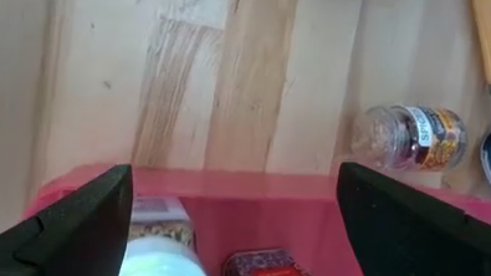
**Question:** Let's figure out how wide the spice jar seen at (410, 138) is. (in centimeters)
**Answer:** Close to 3.7 cm.

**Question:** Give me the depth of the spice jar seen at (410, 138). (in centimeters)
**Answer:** That's 23.3 cm.

